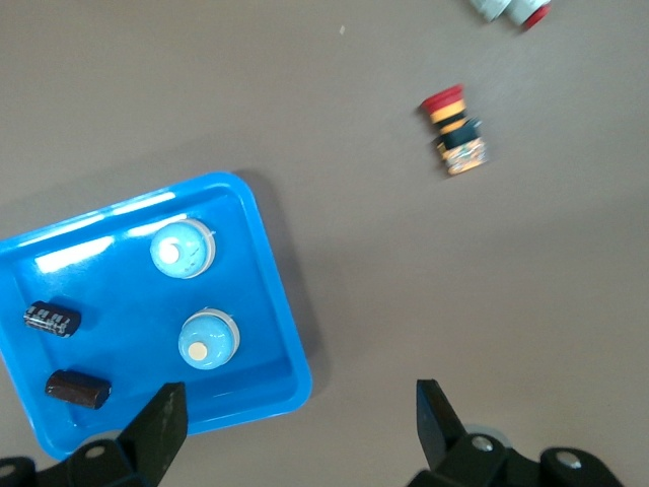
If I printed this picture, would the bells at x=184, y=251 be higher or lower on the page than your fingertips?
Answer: higher
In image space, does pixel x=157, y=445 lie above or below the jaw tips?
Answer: below
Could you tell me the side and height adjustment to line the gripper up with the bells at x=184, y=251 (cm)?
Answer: left by 12.9 cm, up by 2.7 cm
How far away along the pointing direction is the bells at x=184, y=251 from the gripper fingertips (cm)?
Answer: 23.2 cm
